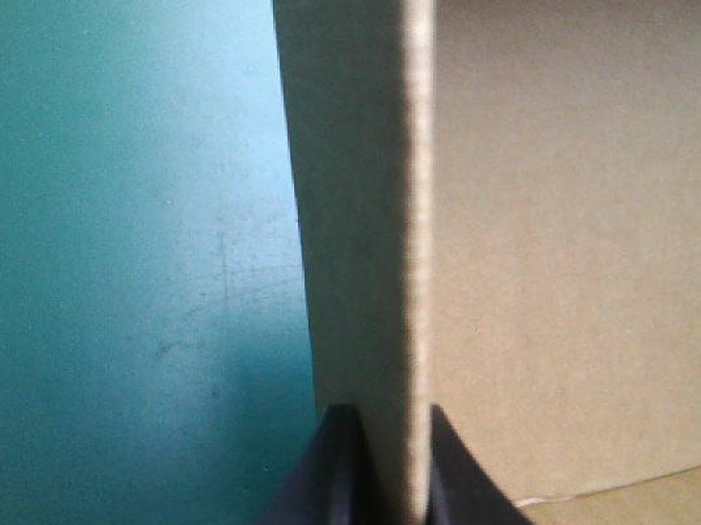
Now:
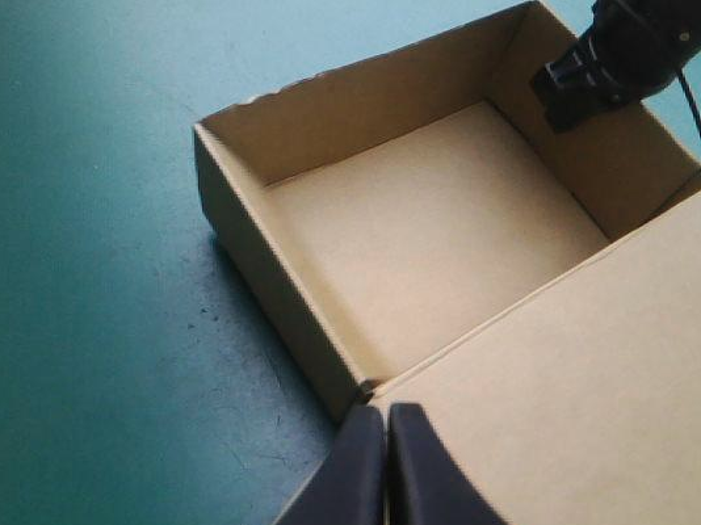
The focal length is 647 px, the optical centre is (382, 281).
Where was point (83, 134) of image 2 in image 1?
[168, 150]
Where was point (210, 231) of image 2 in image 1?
[305, 347]
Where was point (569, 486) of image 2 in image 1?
out of view
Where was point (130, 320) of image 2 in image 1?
[171, 465]
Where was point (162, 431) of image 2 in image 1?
out of view
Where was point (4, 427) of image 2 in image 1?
out of view
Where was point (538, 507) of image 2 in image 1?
out of view
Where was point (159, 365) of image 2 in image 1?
out of view
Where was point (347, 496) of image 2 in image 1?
on the gripper
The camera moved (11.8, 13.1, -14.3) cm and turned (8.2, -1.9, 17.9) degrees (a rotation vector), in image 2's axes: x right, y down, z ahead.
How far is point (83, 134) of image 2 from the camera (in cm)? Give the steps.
Same point in image 1: (168, 150)
Lens distortion: small
Corrected for the turn = (168, 150) rotated by (-8.2, 1.9, -17.9) degrees = (179, 310)
Shift in y = 310 - 134 = 176 px
Pixels from centre = 310 - 281 = 29 px
Depth = (focal length * move down - pixels from centre * move ahead) / shift = (647 * 13.1 - 29 * (-14.3)) / 176 = (8475.7 - (-414.7)) / 176 = 8890.4 / 176 = 50.5 cm
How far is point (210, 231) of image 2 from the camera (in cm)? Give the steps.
Same point in image 1: (305, 347)
Lens distortion: small
Corrected for the turn = (305, 347) rotated by (-8.2, 1.9, -17.9) degrees = (364, 459)
Shift in y = 459 - 231 = 228 px
Pixels from centre = 459 - 281 = 178 px
Depth = (focal length * move down - pixels from centre * move ahead) / shift = (647 * 13.1 - 178 * (-14.3)) / 228 = (8475.7 - (-2545.4)) / 228 = 11021.1 / 228 = 48.3 cm
